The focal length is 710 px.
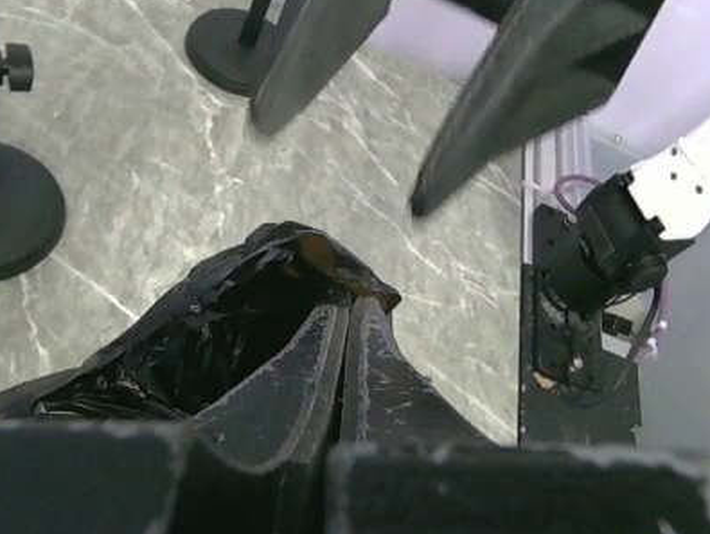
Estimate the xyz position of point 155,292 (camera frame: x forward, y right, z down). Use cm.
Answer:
(52.2, -14.5, 1.8)

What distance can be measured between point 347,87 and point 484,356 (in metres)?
0.313

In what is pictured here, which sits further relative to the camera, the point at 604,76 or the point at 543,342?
the point at 543,342

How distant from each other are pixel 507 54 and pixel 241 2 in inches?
25.71

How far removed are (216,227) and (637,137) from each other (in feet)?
1.896

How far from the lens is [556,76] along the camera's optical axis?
165 millimetres

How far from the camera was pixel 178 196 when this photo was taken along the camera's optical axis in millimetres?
573

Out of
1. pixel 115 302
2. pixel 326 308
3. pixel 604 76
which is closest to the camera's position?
pixel 326 308

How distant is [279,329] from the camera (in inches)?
5.68

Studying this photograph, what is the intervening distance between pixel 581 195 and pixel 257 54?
1.248 ft

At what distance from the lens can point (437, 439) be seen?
7.7 centimetres

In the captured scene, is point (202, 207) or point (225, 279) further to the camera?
point (202, 207)

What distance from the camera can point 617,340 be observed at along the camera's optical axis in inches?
26.33

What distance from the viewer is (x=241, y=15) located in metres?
0.698

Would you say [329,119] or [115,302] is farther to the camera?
[329,119]

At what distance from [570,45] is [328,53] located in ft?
0.187

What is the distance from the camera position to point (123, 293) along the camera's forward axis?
20.14 inches

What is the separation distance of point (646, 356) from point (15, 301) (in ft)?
1.804

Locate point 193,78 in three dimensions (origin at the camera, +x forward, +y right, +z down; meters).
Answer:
(0.647, -0.149, -0.175)

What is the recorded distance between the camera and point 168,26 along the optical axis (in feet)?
2.198

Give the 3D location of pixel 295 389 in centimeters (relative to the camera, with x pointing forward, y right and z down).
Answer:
(9.4, -0.8, 1.6)

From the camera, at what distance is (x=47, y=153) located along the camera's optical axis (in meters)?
0.547

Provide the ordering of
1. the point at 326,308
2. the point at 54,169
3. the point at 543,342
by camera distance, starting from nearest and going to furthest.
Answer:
the point at 326,308 < the point at 54,169 < the point at 543,342
